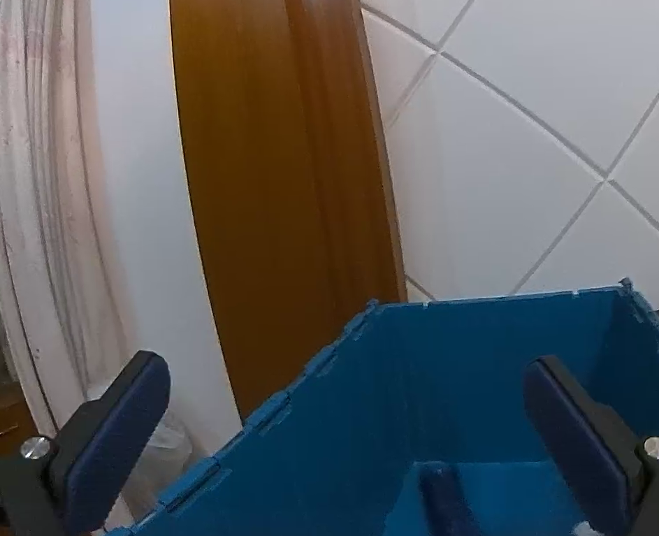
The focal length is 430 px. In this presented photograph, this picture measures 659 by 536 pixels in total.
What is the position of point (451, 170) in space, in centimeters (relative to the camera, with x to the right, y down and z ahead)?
(24.2, -19.3, 81.7)

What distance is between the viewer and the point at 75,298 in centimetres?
118.8

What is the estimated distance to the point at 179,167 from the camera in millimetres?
1121

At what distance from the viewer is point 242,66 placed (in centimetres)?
78.0

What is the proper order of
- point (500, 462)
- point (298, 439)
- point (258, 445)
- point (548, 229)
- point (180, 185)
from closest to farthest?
point (258, 445), point (298, 439), point (500, 462), point (548, 229), point (180, 185)

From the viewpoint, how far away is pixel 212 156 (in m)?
0.854

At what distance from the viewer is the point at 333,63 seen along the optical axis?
0.743 m

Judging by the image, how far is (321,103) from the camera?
2.480ft

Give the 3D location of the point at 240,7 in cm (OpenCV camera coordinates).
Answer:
(-18.9, -52.9, 75.0)

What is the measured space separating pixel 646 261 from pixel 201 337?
3.823 feet

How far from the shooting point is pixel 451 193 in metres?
0.828

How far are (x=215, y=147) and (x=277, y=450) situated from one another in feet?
2.158

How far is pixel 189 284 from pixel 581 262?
101.1 cm

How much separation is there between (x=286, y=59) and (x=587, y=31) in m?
0.601

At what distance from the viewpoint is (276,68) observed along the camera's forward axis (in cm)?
75.4

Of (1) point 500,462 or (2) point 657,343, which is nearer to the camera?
(2) point 657,343

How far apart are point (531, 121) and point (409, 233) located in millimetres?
341

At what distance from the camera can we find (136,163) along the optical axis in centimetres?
118.6

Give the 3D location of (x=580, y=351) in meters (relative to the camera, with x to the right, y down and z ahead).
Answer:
(0.376, 0.133, 0.562)

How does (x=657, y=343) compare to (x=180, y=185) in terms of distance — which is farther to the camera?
(x=180, y=185)

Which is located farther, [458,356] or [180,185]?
[180,185]

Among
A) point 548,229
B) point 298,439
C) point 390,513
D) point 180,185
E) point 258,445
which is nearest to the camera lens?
point 258,445

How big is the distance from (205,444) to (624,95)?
1.538 metres
